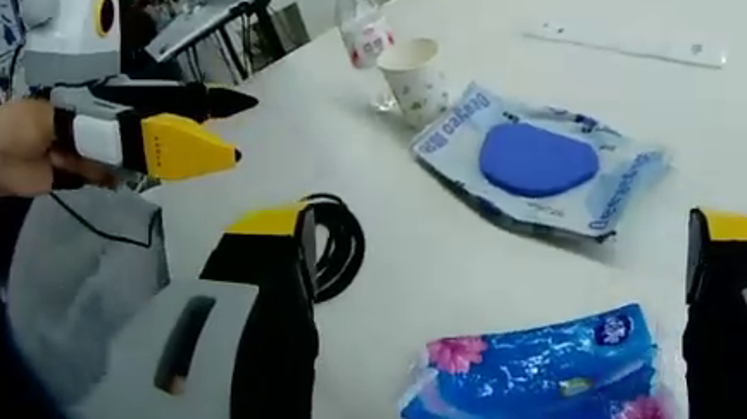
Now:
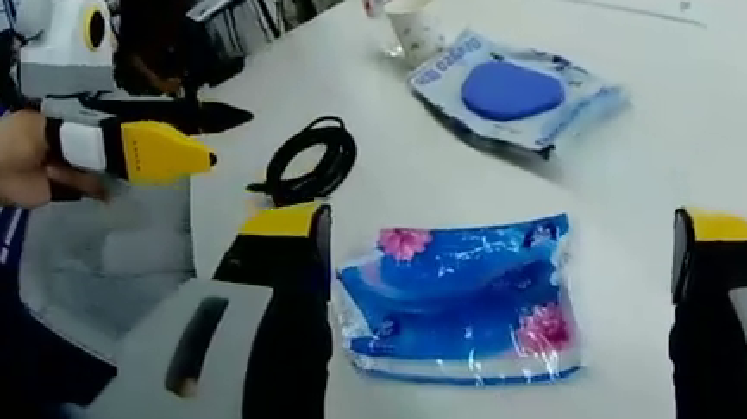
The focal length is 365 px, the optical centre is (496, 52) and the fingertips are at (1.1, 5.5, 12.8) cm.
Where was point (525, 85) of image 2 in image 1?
[553, 153]
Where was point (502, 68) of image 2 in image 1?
[521, 131]
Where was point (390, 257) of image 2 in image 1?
[445, 373]
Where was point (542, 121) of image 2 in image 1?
[582, 196]
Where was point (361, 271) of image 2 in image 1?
[422, 400]
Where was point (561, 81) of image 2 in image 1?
[592, 146]
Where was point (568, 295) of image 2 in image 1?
[663, 390]
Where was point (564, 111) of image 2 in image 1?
[607, 184]
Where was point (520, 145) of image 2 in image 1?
[567, 230]
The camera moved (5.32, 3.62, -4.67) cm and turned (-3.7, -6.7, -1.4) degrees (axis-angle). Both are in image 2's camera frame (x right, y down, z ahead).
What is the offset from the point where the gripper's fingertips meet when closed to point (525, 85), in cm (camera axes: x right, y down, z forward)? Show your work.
In image 1: (553, 153)
Lens distortion: small
Without the rotation = (553, 153) rotated by (3.7, 6.7, 1.4) degrees = (594, 132)
Parallax in x = 594 - 525 = 69 px
Pixels from centre = 594 - 496 = 98 px
Depth = (focal length * move right - pixels from centre * move ahead) / parallax = (365 * 5.32 - 98 * (-4.67)) / 69 = (1941.8 - (-457.66)) / 69 = 2399.46 / 69 = 34.8 cm
Right of the camera = (x - centre x) * depth / focal length = (525 - 496) * 34.8 / 365 = 2.8 cm
Down from the camera = (y - centre y) * depth / focal length = (85 - 52) * 34.8 / 365 = 3.1 cm
Offset = (right, down, depth) - fingertips = (2.8, 3.1, 34.8) - (1.1, 5.5, 12.8) = (1.7, -2.4, 22.0) cm
If I closed now, would that point be between the fingertips? no
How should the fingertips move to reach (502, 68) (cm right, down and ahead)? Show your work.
In image 1: (521, 131)
Lens distortion: small
Without the rotation = (521, 131) rotated by (3.7, 6.7, 1.4) degrees = (562, 109)
Parallax in x = 562 - 502 = 60 px
Pixels from centre = 562 - 496 = 66 px
Depth = (focal length * move right - pixels from centre * move ahead) / parallax = (365 * 5.32 - 66 * (-4.67)) / 60 = (1941.8 - (-308.22)) / 60 = 2250.02 / 60 = 37.5 cm
Right of the camera = (x - centre x) * depth / focal length = (502 - 496) * 37.5 / 365 = 0.6 cm
Down from the camera = (y - centre y) * depth / focal length = (68 - 52) * 37.5 / 365 = 1.6 cm
Offset = (right, down, depth) - fingertips = (0.6, 1.6, 37.5) - (1.1, 5.5, 12.8) = (-0.5, -3.9, 24.7) cm
If I closed now, would that point be between the fingertips? no
